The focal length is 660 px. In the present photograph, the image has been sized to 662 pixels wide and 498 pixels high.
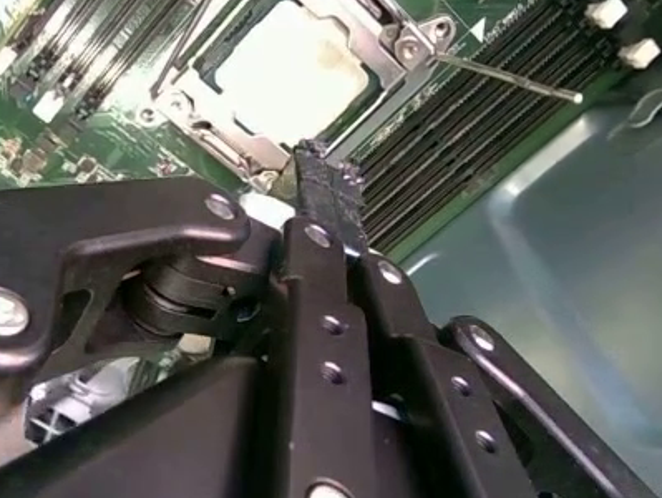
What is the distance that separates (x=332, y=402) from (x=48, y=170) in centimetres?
20.5

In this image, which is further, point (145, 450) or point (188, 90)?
point (188, 90)

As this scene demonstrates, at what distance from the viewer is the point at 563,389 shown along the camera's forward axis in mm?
191

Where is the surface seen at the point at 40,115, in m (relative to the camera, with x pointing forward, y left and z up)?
(0.215, 0.099, 0.046)

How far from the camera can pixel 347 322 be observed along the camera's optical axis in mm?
97

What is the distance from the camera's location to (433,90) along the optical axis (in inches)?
9.57

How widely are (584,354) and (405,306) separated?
3.80 inches

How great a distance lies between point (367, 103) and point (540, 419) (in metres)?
0.15

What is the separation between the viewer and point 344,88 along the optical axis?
232mm

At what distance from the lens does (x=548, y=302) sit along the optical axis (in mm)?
216

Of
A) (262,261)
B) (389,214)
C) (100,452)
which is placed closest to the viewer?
(100,452)

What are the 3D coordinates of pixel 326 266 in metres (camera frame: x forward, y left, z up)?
(0.111, 0.001, -0.003)

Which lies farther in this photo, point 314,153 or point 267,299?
point 314,153

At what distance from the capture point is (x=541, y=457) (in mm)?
107

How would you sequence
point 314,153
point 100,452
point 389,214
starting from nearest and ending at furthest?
point 100,452
point 314,153
point 389,214

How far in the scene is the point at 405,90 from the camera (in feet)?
0.79

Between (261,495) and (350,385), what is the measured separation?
0.88 inches

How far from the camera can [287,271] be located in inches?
4.12

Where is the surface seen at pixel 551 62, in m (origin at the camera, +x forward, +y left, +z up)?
(0.239, -0.077, 0.066)

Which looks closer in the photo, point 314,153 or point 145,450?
point 145,450

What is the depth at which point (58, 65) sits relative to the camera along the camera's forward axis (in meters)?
0.22

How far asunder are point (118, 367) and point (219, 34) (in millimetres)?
183

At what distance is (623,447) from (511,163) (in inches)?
4.90
